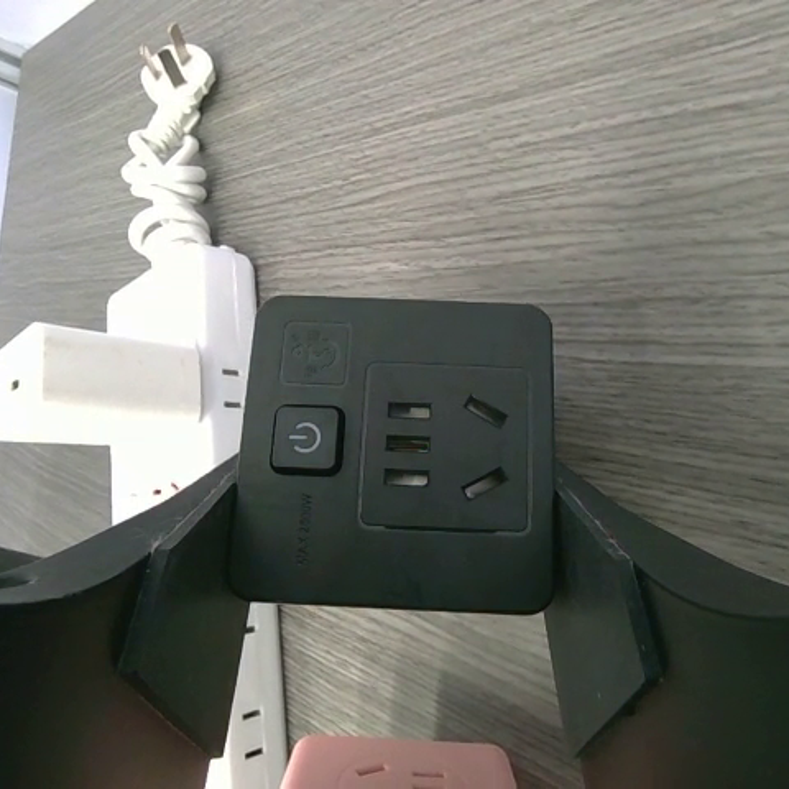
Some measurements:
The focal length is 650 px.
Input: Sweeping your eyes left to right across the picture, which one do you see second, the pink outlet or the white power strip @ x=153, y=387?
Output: the pink outlet
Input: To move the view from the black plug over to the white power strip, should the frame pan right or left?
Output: left
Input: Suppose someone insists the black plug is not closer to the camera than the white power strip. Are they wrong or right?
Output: wrong
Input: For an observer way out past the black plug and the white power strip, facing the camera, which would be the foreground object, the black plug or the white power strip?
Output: the white power strip
